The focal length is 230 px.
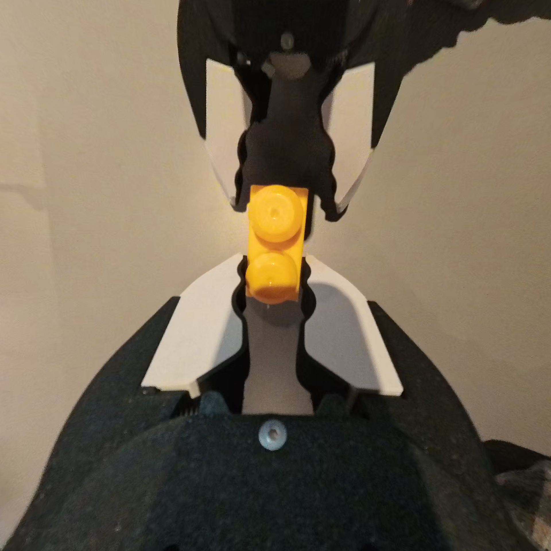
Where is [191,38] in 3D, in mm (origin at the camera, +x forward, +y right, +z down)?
(110, -40, -113)

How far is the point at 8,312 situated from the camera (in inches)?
8.35

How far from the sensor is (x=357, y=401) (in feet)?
0.205

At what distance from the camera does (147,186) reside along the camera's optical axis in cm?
20.3

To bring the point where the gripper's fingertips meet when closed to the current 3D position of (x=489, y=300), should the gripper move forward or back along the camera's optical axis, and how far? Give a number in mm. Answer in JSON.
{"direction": "forward", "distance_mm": 65}

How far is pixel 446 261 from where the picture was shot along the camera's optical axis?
8.13 inches

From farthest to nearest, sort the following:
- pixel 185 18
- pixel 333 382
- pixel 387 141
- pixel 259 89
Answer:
pixel 387 141, pixel 259 89, pixel 185 18, pixel 333 382

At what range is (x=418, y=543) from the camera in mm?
37

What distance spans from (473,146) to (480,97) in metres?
0.040

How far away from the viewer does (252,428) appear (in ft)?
0.165

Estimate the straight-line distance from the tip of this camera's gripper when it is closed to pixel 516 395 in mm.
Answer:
267

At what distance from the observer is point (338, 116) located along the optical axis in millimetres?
126

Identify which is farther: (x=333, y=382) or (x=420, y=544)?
(x=333, y=382)

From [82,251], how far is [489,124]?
372mm

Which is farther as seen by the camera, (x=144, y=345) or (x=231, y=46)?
(x=231, y=46)

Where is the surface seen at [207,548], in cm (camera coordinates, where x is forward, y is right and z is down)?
(3.6, -1.1, 4.3)

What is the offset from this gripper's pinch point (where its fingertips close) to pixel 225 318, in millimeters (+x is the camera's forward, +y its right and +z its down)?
(-60, -17, 25)

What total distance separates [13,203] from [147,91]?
6.07 inches

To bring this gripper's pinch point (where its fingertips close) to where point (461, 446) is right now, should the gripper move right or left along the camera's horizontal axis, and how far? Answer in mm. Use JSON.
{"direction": "right", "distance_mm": 43}

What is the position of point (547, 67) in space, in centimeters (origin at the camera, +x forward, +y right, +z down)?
(19.3, 22.6, -17.3)

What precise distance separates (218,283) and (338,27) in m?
0.121

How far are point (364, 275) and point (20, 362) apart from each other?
0.329m

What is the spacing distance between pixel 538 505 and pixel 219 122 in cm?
31.1

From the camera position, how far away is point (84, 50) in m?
0.194

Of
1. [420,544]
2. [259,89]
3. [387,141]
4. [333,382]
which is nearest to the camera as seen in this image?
[420,544]

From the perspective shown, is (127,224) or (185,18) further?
(127,224)

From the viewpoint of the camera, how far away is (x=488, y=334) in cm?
21.1
